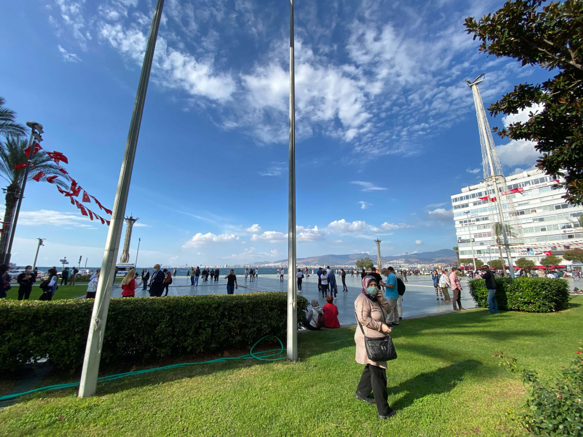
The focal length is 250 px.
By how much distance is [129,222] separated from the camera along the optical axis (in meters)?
31.3

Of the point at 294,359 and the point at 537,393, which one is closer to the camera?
the point at 537,393

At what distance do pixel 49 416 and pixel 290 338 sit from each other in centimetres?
347

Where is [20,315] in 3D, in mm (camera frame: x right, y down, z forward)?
(-4191, 1502, 3918)

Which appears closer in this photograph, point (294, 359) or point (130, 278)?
point (294, 359)

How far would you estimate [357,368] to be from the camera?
14.6 feet

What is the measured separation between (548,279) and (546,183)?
77.2m

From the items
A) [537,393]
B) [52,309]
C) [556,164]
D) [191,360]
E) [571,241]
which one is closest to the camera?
[537,393]

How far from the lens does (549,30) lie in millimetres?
3158

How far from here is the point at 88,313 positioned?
13.9ft

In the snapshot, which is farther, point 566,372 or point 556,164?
point 556,164

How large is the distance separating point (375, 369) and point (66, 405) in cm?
396

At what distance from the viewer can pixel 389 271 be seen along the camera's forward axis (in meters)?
7.82

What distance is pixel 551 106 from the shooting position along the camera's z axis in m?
3.14

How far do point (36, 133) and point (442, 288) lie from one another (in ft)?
66.0

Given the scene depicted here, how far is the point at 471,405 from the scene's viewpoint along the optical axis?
10.7 feet

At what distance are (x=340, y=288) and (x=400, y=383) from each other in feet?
60.4

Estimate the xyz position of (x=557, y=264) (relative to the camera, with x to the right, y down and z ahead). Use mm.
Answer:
(55985, 9771, 53375)

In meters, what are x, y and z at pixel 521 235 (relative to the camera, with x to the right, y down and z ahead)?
(61.26, 4.43, 67.44)

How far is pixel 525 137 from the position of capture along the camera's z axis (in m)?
3.59

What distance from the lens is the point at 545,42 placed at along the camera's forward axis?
10.7 ft

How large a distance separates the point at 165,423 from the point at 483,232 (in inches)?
3756

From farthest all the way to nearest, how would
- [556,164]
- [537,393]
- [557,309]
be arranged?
[557,309], [556,164], [537,393]
